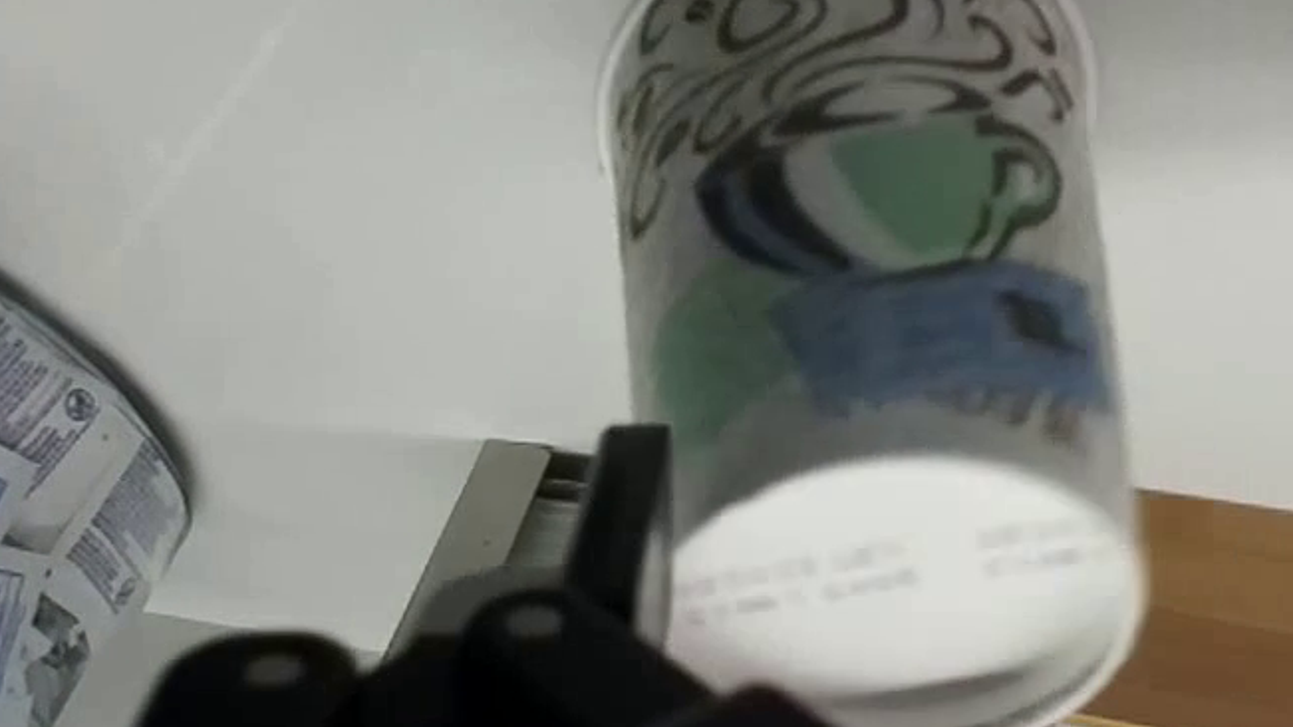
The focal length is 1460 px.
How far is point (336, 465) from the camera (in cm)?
46.5
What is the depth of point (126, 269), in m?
0.408
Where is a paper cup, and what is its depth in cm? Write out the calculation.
Position in the image: (853, 70)
Edges: (632, 348), (1104, 300)
Size in pixels = sqrt((1104 - 632)^2 + (348 - 300)^2) = 474 px
Actual size ≈ 6.5 cm
Depth = focal length * actual size / size in pixels = 1460 * 6.5 / 474 = 20.0 cm
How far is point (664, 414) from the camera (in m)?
0.193
